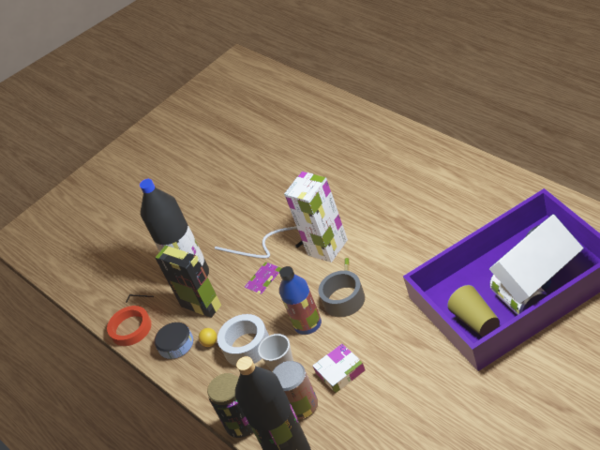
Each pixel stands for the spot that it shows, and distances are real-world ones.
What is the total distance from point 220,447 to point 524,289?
1437 mm

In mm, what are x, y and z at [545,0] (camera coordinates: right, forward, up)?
(991, 4459, 908)

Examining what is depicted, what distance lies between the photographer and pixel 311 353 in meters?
2.396

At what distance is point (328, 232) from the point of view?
8.293ft

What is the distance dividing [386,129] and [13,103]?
2.638m

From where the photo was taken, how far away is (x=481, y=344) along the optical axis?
220.2 centimetres

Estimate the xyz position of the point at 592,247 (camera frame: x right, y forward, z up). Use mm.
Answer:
(626, 2364, -47)

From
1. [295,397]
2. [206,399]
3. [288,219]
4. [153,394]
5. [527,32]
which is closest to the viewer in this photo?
[295,397]

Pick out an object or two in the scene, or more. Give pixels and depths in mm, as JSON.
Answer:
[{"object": "cup", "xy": [275, 351], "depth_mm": 2378}, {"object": "can", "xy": [297, 388], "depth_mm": 2213}]

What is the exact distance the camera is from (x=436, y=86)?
426.4 cm

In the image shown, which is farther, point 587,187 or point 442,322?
point 587,187

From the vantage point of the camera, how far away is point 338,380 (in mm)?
2291

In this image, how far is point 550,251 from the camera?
225.6 centimetres

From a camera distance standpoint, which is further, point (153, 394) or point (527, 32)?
point (527, 32)

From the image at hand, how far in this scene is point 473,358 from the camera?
2223 millimetres

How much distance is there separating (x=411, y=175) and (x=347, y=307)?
1.457 feet

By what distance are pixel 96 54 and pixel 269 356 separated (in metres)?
3.040

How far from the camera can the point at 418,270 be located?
2380 mm
